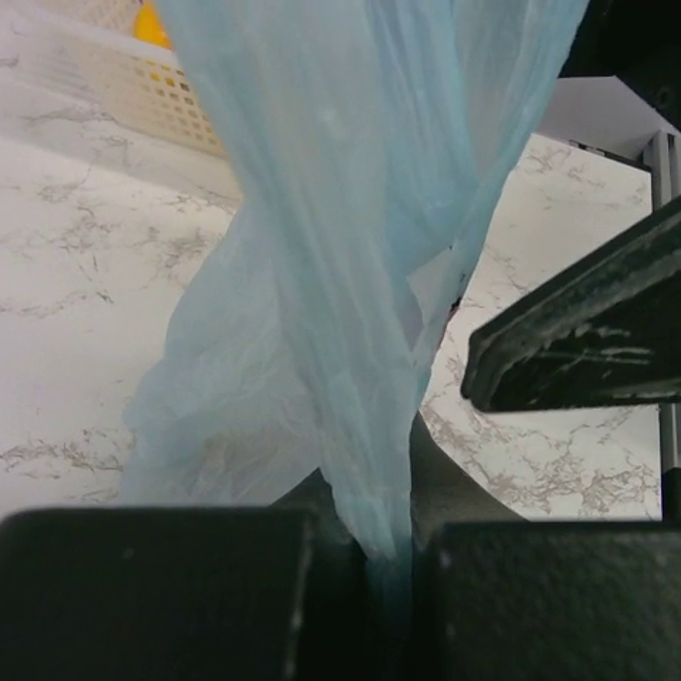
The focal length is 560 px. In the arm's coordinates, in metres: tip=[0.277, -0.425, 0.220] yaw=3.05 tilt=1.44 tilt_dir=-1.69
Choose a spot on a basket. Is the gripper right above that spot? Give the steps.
Basket: at (135, 77)
Where the gripper would land: (336, 560)
Offset right in the picture ≈ -0.159 m
Offset up in the picture ≈ 0.287 m
Picture right, in the arm's axes = (cos(yaw), sin(yaw)) = (cos(3.05), sin(3.05)) = (-0.996, 0.091)
Picture up, in the arm's axes = (-sin(yaw), cos(yaw)) = (-0.091, -0.996)
Move = offset right × picture right + offset up × picture up = -0.159 × (-0.996, 0.091) + 0.287 × (-0.091, -0.996) = (0.132, -0.300) m
New position = tip + move = (0.277, -0.425) + (0.132, -0.300) = (0.409, -0.725) m
Distance to move = √(0.132² + (-0.300)²) = 0.328 m
Lined up (within 0.02 m)? 0.328 ≥ 0.02, so no
